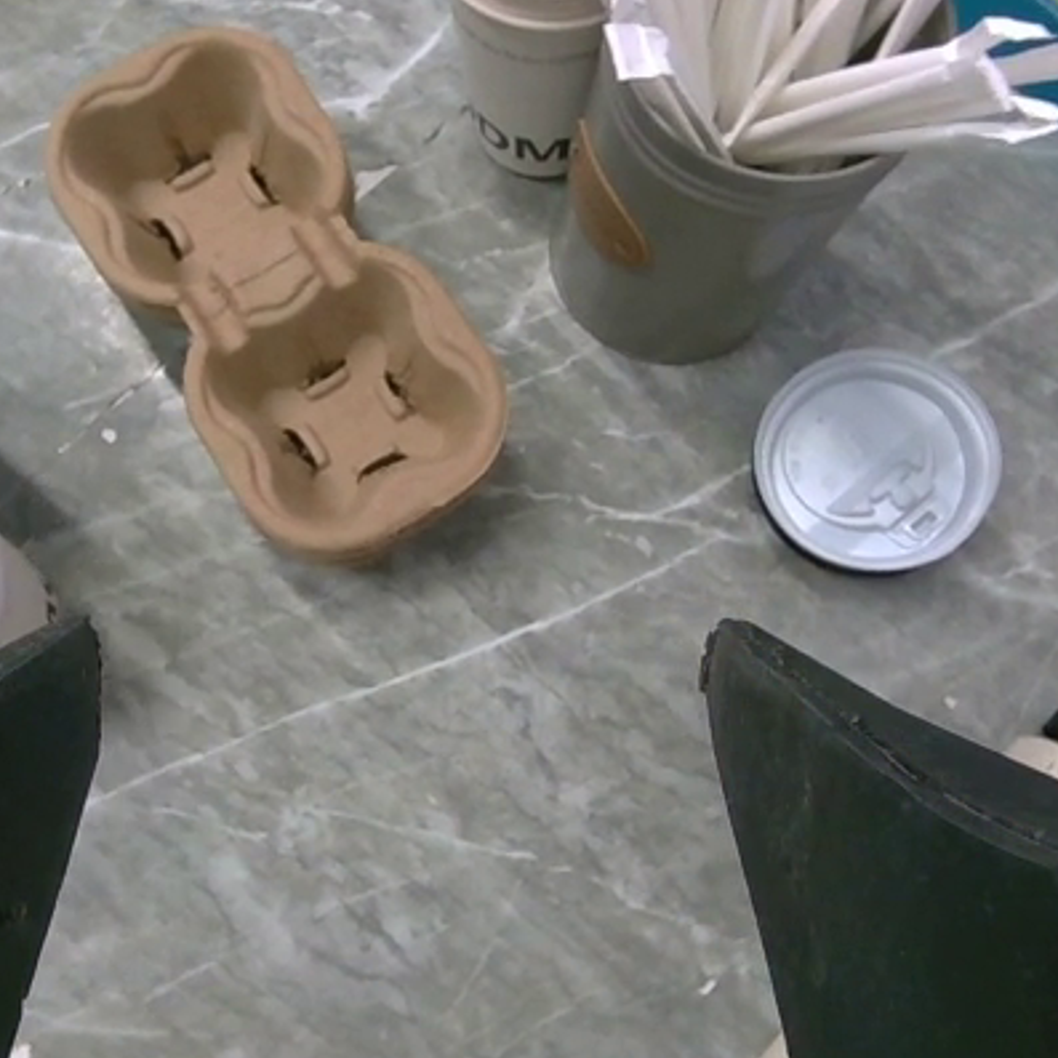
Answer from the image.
width of the white plastic lid at (875,449) in scene - 9.3 centimeters
depth at the white plastic lid at (875,449) - 43.0 centimeters
